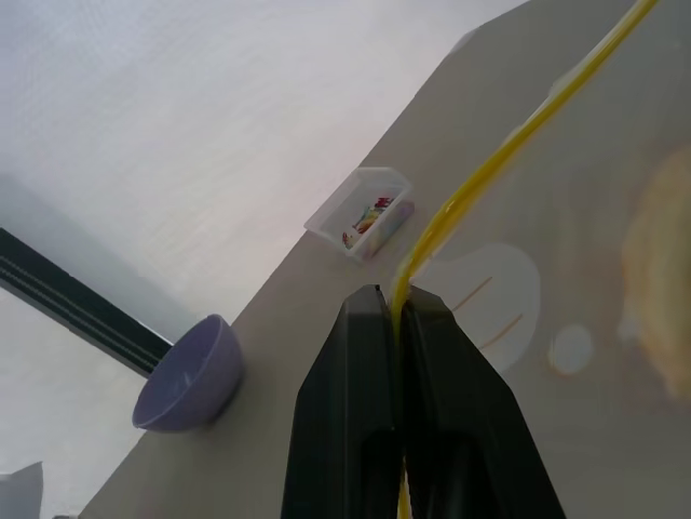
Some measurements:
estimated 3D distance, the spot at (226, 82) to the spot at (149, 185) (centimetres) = 22.7
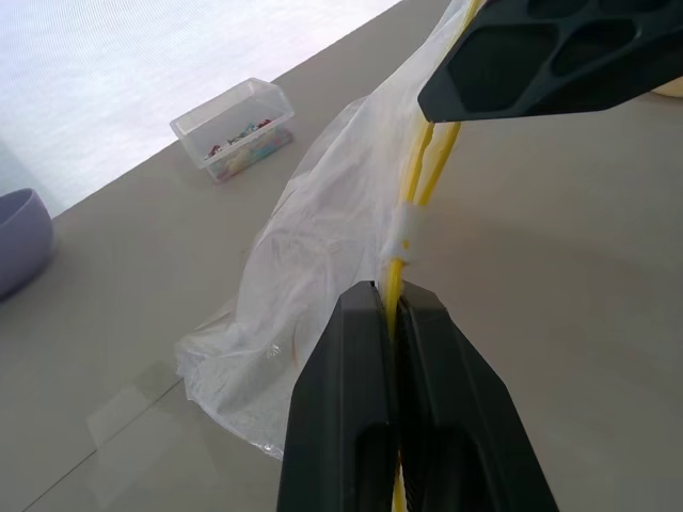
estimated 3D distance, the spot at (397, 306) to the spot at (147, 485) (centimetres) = 16.7
